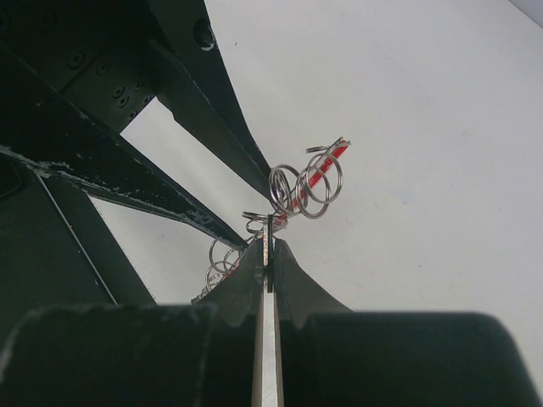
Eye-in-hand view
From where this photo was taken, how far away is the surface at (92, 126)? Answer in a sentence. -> The camera is separated from the surface at (92, 126) by 9.4 centimeters.
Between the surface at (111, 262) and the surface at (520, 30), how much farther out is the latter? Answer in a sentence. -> Along the viewing axis, the surface at (520, 30) lies beyond the surface at (111, 262) by 16.2 centimeters.
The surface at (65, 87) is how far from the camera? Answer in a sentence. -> Seen from the camera, the surface at (65, 87) lies at a depth of 11.0 centimeters.
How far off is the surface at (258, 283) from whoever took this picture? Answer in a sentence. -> The surface at (258, 283) has a depth from the camera of 9.4 centimeters.
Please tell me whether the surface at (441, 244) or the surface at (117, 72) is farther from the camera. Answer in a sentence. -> Of the surface at (441, 244) and the surface at (117, 72), the one farther from the camera is the surface at (441, 244).
